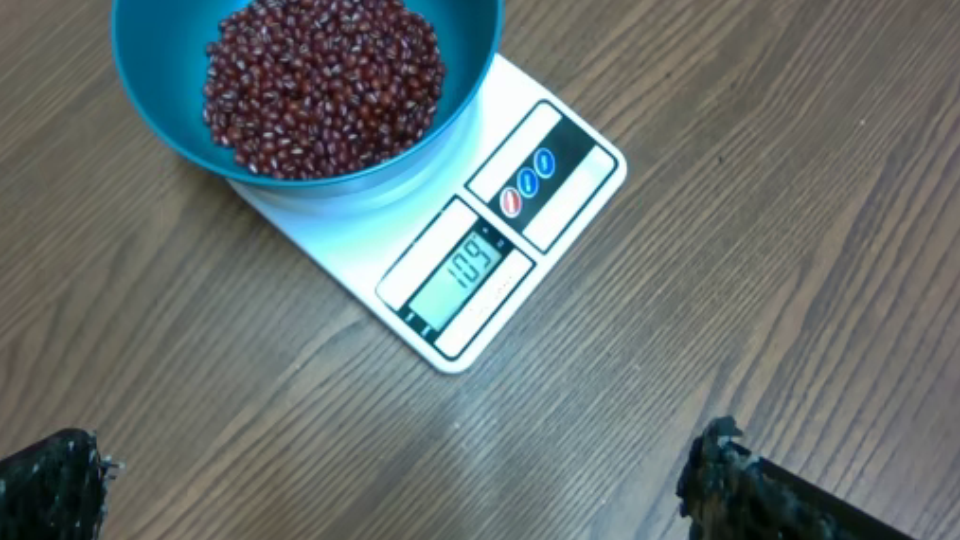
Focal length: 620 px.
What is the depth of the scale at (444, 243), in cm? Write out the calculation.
True size ~ 15.0 cm
Edge pixels: (342, 283), (525, 76)
Apparent size = sqrt((525 - 342)**2 + (283 - 76)**2) = 276 px
Distance from the camera = focal length * true size / apparent size = 620 * 15.0 / 276 = 33.7 cm
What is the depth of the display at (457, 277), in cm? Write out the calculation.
True size ~ 5.2 cm
Edge pixels: (423, 318), (488, 241)
Apparent size = sqrt((488 - 423)**2 + (318 - 241)**2) = 101 px
Distance from the camera = focal length * true size / apparent size = 620 * 5.2 / 101 = 31.9 cm
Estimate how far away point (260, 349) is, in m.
0.325
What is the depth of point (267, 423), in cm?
31.6
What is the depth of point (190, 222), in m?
0.344
